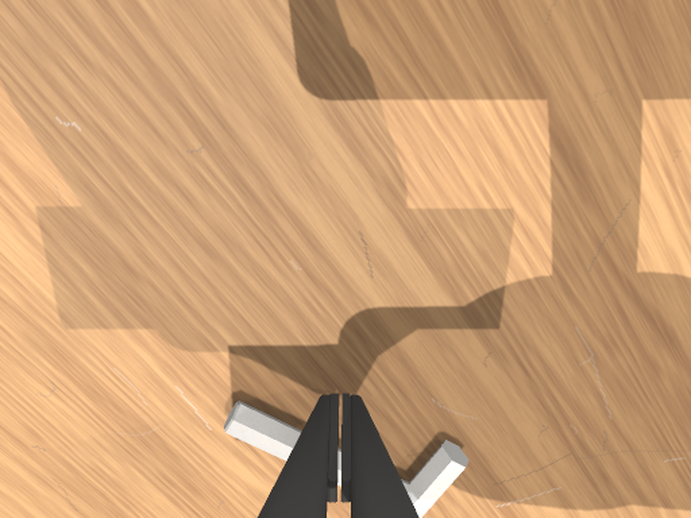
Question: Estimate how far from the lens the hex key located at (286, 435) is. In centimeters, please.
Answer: 11.0 cm or so.

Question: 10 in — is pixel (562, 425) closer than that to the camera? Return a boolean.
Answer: true

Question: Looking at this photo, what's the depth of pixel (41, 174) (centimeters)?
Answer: 9.4 cm.

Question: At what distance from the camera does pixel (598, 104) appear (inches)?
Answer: 3.6 in, roughly.

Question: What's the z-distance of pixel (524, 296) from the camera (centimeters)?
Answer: That's 10.5 cm.

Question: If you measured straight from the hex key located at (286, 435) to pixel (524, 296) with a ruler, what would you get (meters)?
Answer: About 0.060 m, straight-line.

